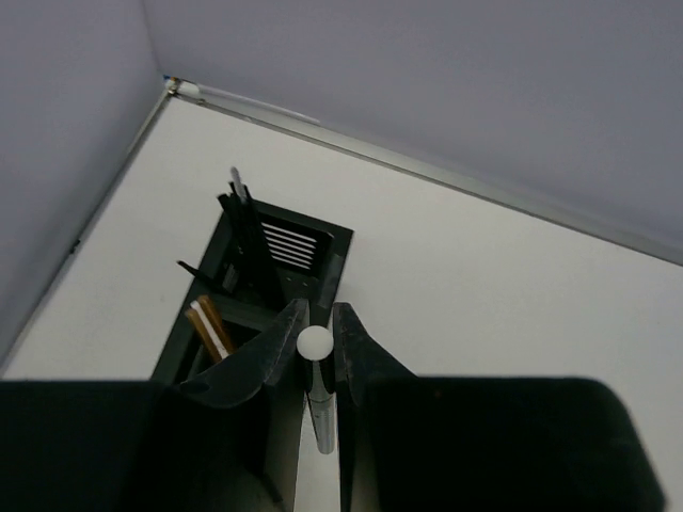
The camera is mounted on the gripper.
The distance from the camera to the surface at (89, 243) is 17.2 in.
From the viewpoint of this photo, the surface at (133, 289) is 16.8 in away.
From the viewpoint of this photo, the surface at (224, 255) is 12.5 in away.
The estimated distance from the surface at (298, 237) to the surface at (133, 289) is 7.7 in.
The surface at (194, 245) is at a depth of 17.9 in.
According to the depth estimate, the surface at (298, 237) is 14.0 in from the camera.
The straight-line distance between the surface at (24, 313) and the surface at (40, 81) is 8.8 in.
